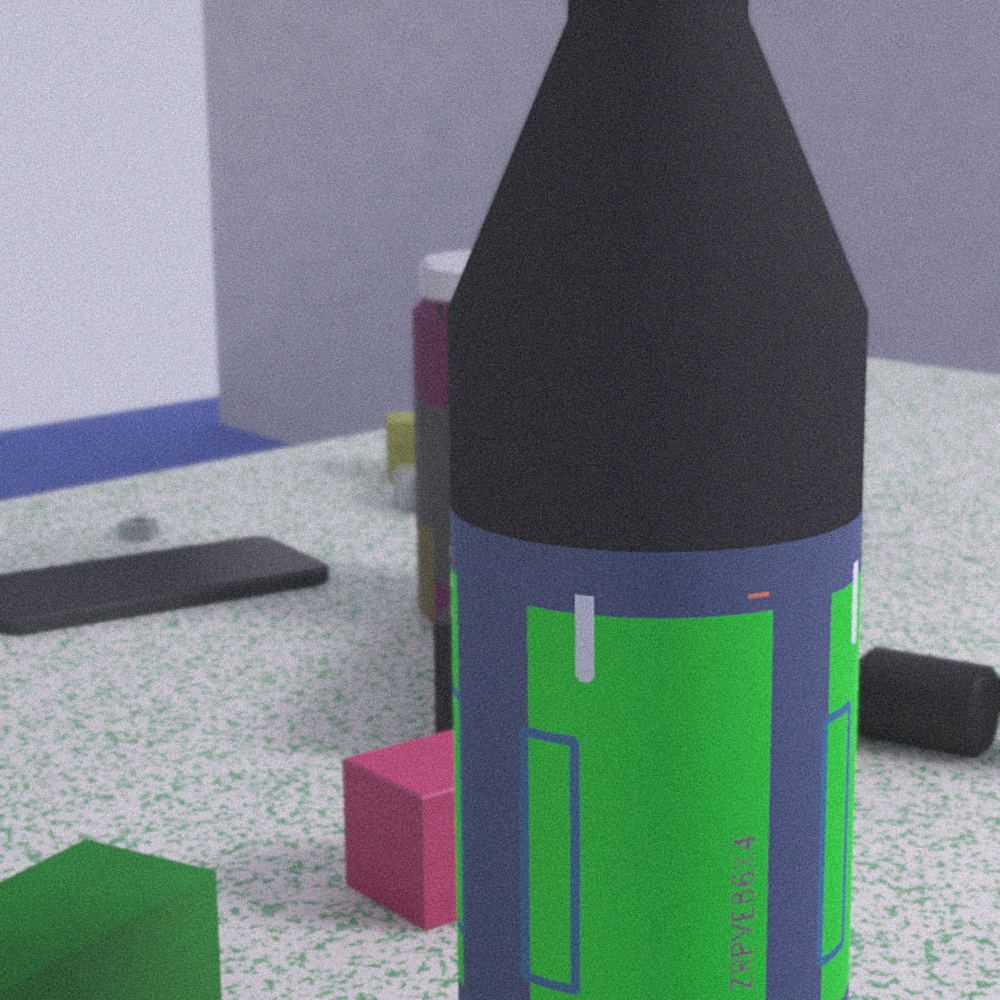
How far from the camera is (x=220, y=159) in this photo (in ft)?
18.731

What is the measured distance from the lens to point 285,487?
1.079m

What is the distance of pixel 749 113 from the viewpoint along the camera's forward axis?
0.348 metres

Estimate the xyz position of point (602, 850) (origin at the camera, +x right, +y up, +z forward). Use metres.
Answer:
(0.018, -0.061, 0.359)

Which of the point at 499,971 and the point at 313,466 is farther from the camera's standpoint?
the point at 313,466

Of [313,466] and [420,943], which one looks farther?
[313,466]

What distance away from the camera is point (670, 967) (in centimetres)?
36.2

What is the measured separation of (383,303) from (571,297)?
4.847 m

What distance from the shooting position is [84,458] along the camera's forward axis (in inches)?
215.34

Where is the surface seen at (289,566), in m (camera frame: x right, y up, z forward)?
(-0.091, -0.029, 0.890)

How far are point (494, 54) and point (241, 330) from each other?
4.657 feet

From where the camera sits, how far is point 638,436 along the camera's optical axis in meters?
0.341

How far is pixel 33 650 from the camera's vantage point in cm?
80.2

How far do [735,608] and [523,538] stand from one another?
38mm

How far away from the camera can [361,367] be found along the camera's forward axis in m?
5.282

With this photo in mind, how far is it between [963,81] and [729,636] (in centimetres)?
341.1

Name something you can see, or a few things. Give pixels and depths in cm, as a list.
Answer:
- nut (138,529): 96.7 cm

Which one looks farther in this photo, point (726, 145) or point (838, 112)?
point (838, 112)
